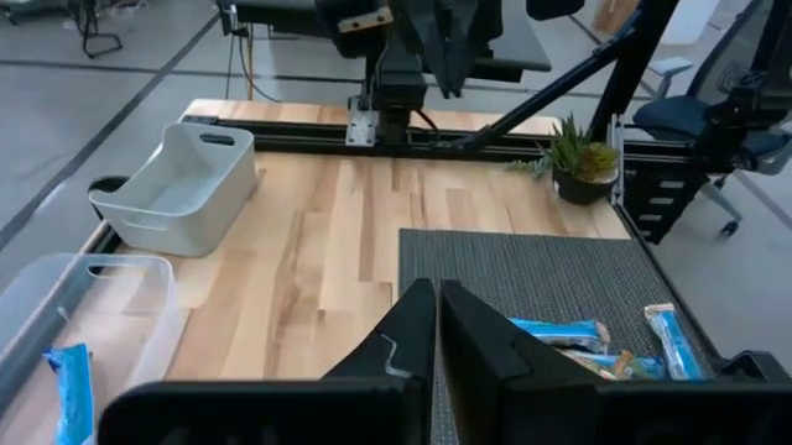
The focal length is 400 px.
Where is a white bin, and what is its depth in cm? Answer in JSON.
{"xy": [152, 223], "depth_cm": 47.2}
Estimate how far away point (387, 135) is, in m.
0.694
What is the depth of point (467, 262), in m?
0.541
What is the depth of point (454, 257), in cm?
54.7
